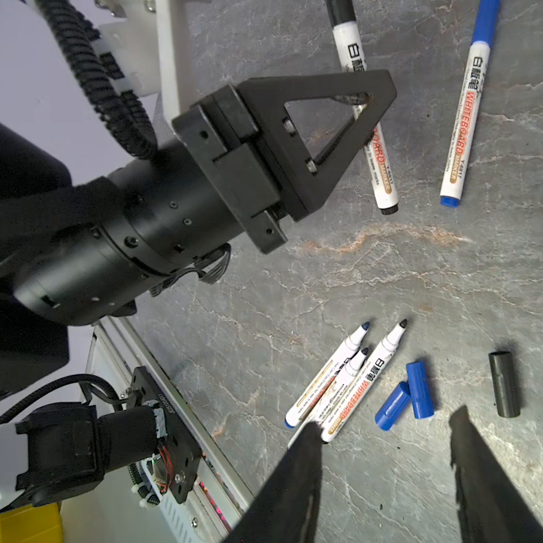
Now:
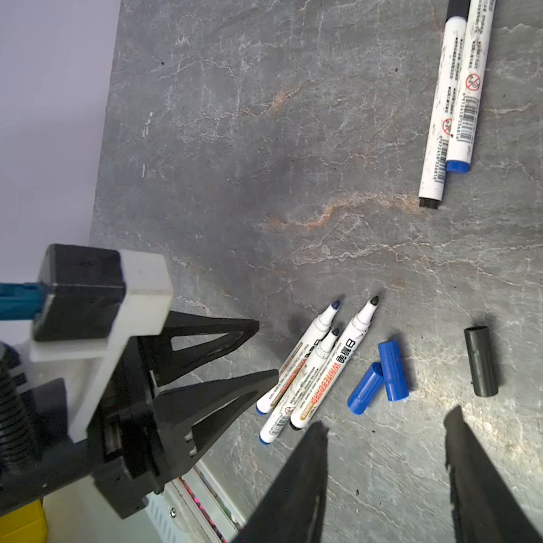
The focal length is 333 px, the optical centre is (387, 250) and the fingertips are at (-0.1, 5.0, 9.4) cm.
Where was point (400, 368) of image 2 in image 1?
[427, 387]
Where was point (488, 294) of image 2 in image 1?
[511, 321]
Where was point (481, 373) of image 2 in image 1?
[505, 395]
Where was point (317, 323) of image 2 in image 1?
[348, 342]
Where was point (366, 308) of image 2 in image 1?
[395, 330]
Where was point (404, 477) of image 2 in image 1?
[427, 493]
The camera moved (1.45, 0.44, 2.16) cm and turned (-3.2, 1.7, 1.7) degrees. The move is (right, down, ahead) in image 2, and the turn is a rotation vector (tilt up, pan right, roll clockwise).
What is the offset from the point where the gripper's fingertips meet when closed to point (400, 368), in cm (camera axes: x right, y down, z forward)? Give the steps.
In image 1: (427, 387)
Lens distortion: small
With the camera's turn undone = (427, 387) rotated by (3.2, -1.7, -1.7) degrees = (420, 364)
Parallax in x = 420 - 400 = 20 px
Pixels from centre = 420 - 387 = 33 px
Depth = (focal length · move right - pixels from centre · move ahead) / parallax = (333 · 1.45 - 33 · 2.16) / 20 = (482.85 - 71.28) / 20 = 411.57 / 20 = 20.6 cm
Right of the camera ≈ 0.8 cm
Down from the camera ≈ 6.9 cm
Offset = (right, down, depth) - fingertips = (0.8, 6.9, 20.6) - (-0.1, 5.0, 9.4) = (0.9, 1.9, 11.2) cm
Between the fingers? no
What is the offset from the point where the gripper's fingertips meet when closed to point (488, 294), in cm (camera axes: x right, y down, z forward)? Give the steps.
In image 1: (511, 321)
Lens distortion: small
With the camera's turn undone = (511, 321) rotated by (3.2, -1.7, -1.7) degrees = (500, 298)
Parallax in x = 500 - 488 = 12 px
Pixels from centre = 500 - 387 = 113 px
Depth = (focal length · move right - pixels from centre · move ahead) / parallax = (333 · 1.45 - 113 · 2.16) / 12 = (482.85 - 244.08) / 12 = 238.77 / 12 = 19.9 cm
Right of the camera = (x - centre x) · depth / focal length = (488 - 387) · 19.9 / 333 = 6.0 cm
Down from the camera = (y - centre y) · depth / focal length = (294 - 250) · 19.9 / 333 = 2.6 cm
Offset = (right, down, depth) - fingertips = (6.0, 2.6, 19.9) - (-0.1, 5.0, 9.4) = (6.1, -2.4, 10.5) cm
Between the fingers? no
